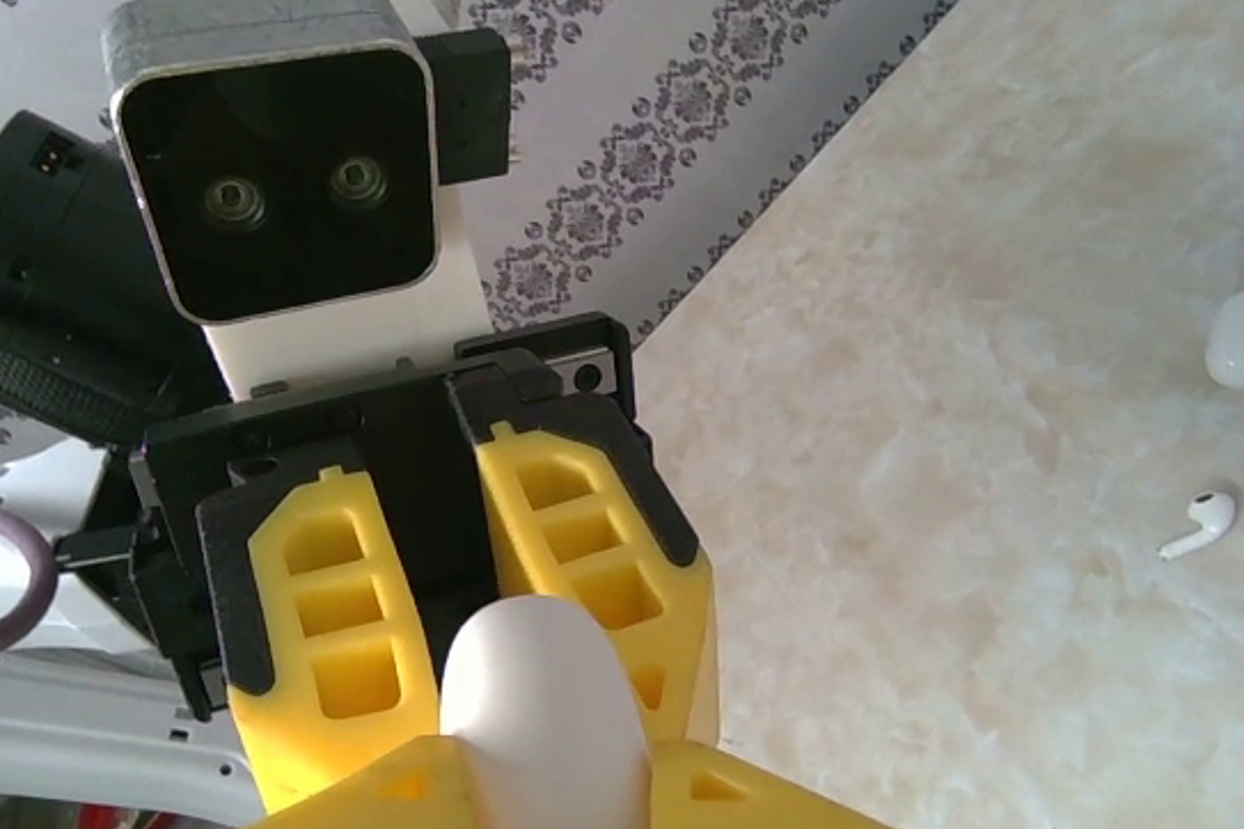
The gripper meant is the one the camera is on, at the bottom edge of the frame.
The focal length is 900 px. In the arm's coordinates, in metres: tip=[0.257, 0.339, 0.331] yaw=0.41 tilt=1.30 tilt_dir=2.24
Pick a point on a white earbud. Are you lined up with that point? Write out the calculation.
White earbud: pixel (1215, 509)
Spot straight below the gripper: (567, 792)
Error right in the image ~ 0.067 m
Error up in the image ~ 0.181 m
Image right, in the arm's axes = (cos(yaw), sin(yaw)) = (cos(0.41), sin(0.41)) = (0.917, 0.399)
Image up, in the arm's axes = (-sin(yaw), cos(yaw)) = (-0.399, 0.917)
Move = error right * image right + error up * image up = 0.067 * (0.917, 0.399) + 0.181 * (-0.399, 0.917) = (-0.011, 0.193) m
Goal = tip + move = (0.257, 0.339) + (-0.011, 0.193) = (0.246, 0.532) m
Length of the move = sqrt((-0.011)**2 + 0.193**2) = 0.193 m
Lined up (within 0.02 m)? 0.193 >= 0.02, so no
